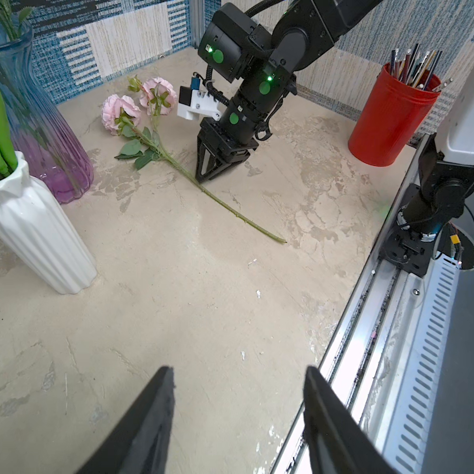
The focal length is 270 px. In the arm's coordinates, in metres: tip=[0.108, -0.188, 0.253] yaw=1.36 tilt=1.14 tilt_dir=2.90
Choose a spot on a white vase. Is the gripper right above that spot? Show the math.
White vase: at (22, 213)
Going straight down, the gripper lands at: (225, 430)
Gap right in the image ≈ -0.194 m
Gap up in the image ≈ 0.143 m
Image right, in the arm's axes = (cos(yaw), sin(yaw)) = (cos(1.36), sin(1.36)) = (0.209, 0.978)
Image up, in the arm's axes = (-sin(yaw), cos(yaw)) = (-0.978, 0.209)
Move = gap right · image right + gap up · image up = -0.194 · (0.209, 0.978) + 0.143 · (-0.978, 0.209) = (-0.180, -0.160) m
Goal = tip + move = (0.108, -0.188) + (-0.180, -0.160) = (-0.072, -0.348) m
Length of the move = √((-0.180)² + (-0.160)²) = 0.241 m
Lined up (within 0.02 m)? 0.241 ≥ 0.02, so no
